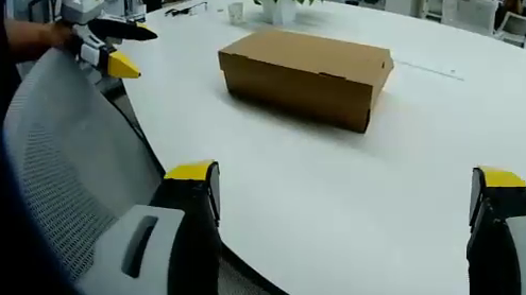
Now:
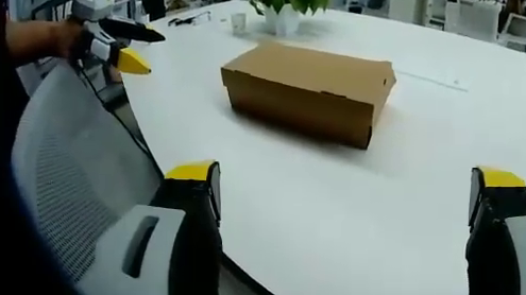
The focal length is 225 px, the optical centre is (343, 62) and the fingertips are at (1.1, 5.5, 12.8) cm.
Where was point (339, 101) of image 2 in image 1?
[337, 82]
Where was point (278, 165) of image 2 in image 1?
[276, 149]
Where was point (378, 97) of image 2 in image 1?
[377, 78]
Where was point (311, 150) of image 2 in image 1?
[309, 133]
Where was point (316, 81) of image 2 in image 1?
[314, 63]
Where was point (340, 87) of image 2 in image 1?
[339, 69]
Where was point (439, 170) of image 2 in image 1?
[437, 156]
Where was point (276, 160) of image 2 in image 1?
[274, 144]
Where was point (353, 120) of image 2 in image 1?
[351, 103]
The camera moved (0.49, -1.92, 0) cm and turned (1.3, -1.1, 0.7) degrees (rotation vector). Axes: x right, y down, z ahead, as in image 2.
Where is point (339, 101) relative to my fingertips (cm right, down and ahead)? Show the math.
Match in image 1: (337, 82)
Lens distortion: small
With the camera's turn undone = (337, 82) rotated by (-1.3, 1.1, -0.7) degrees = (342, 87)
Parallax in y = 87 − 101 = -14 px
Pixels from centre = 87 − 62 = 25 px
Depth = (focal length × move down − pixels from centre × move ahead) / parallax = (225 × (-1.92) − 25 × 0) / (-14) = (-432 − 0) / (-14) = -432 / (-14) = 30.9 cm
Right of the camera = (x − centre x) × depth / focal length = (339 − 343) × 30.9 / 225 = -0.5 cm
Down from the camera = (y − centre y) × depth / focal length = (101 − 62) × 30.9 / 225 = 5.4 cm
Offset = (right, down, depth) − fingertips = (-0.5, 5.4, 30.9) − (1.1, 5.5, 12.8) = (-1.6, -0.1, 18.1) cm
Between the fingers? no
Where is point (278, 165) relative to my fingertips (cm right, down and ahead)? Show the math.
Match in image 1: (276, 149)
Lens distortion: too large to triangulate
Estimated depth ≈ 29.9 cm
Right of the camera ≈ -9.6 cm
Down from the camera ≈ 15.2 cm
Offset = (right, down, depth) − fingertips = (-9.6, 15.2, 29.9) − (1.1, 5.5, 12.8) = (-10.7, 9.7, 17.1) cm
Between the fingers? no
